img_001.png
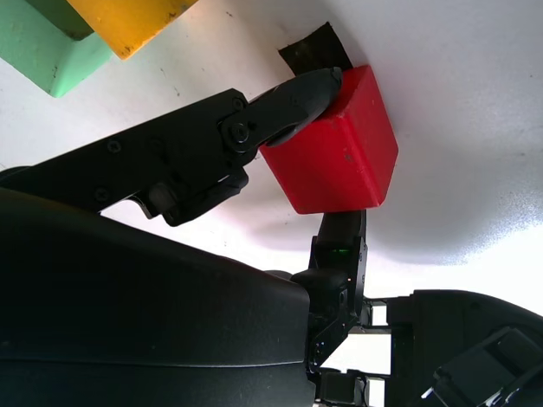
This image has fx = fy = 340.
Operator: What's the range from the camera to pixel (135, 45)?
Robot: ~135 millimetres
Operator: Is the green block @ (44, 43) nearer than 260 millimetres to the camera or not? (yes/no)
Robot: yes
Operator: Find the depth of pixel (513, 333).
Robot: ~171 millimetres
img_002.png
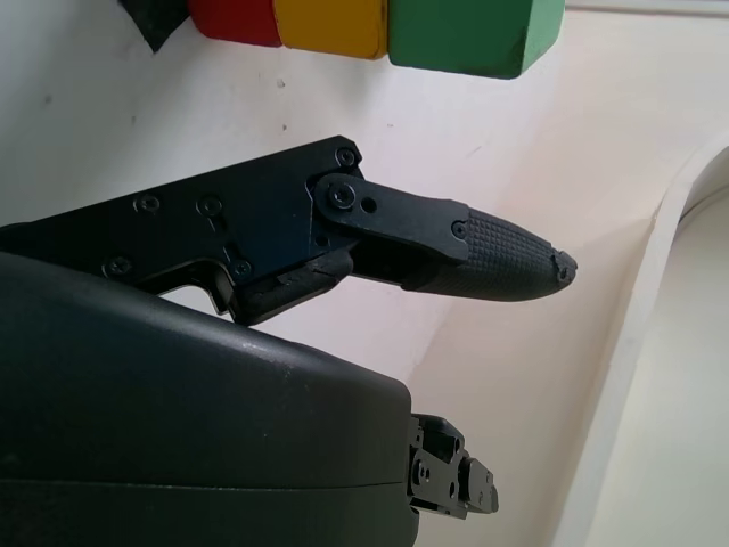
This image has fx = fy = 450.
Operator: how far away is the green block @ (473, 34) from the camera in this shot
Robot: ~141 millimetres
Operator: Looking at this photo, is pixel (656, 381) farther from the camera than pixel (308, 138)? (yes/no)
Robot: yes
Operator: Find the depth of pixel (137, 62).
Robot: ~179 millimetres
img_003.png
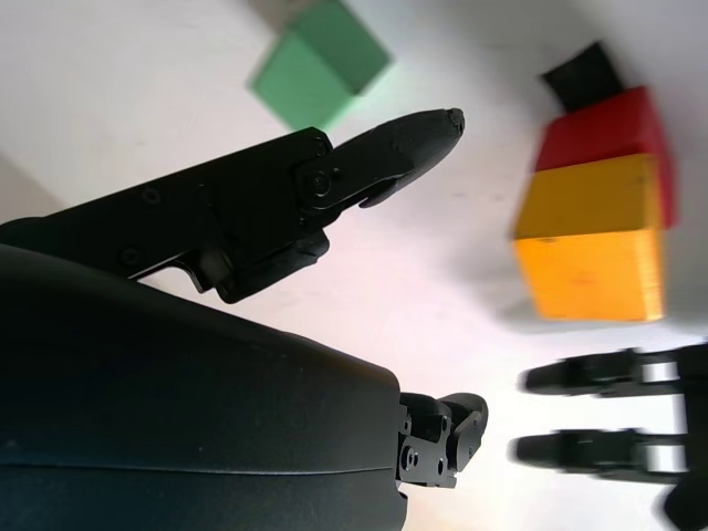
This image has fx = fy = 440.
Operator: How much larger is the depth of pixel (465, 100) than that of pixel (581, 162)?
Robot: ~57 millimetres
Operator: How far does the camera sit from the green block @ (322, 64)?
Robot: ~211 millimetres
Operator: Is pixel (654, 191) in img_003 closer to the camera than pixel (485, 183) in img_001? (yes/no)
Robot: yes
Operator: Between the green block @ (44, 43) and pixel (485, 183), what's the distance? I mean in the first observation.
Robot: ~232 millimetres
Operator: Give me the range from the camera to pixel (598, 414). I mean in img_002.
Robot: ~535 millimetres
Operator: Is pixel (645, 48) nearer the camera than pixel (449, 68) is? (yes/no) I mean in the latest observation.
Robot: yes
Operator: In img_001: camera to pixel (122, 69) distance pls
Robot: ~215 millimetres
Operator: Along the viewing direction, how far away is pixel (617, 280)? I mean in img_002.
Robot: ~713 millimetres
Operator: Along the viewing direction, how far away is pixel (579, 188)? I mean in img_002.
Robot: ~813 millimetres
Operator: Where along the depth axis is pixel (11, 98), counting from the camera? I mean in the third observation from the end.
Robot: ~284 millimetres
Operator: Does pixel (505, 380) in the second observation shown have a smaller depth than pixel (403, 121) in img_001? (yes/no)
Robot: no
